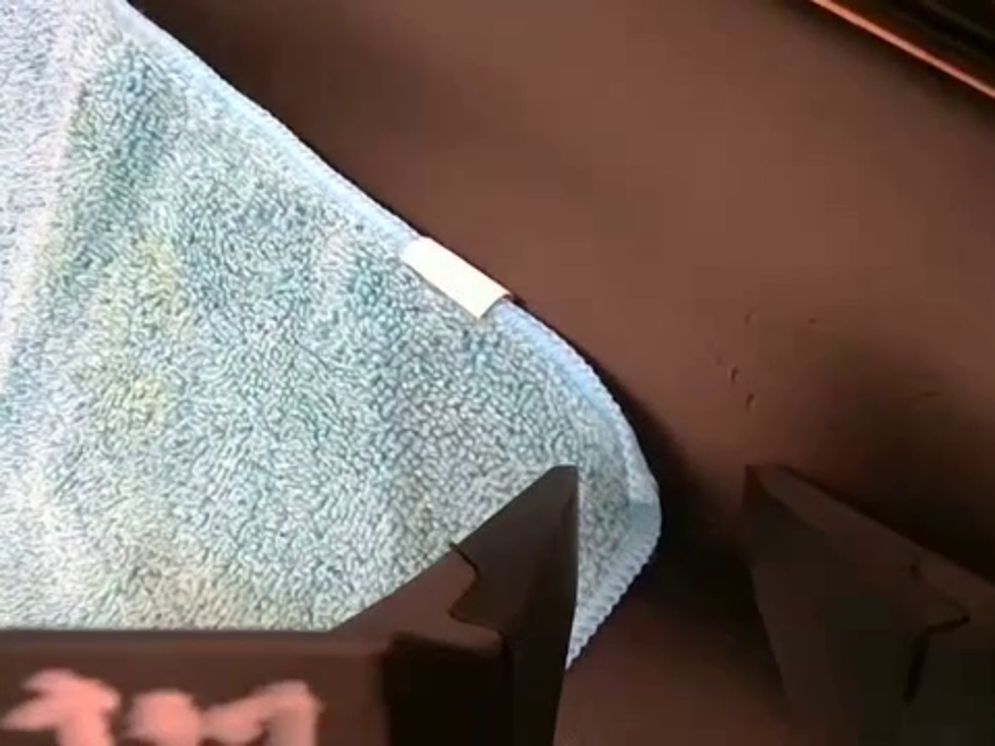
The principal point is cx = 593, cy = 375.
With x right, y down, z forward as the camera axes, give the position of the small white tag relative to the gripper's fingertips in m.
-0.033, -0.035, 0.015
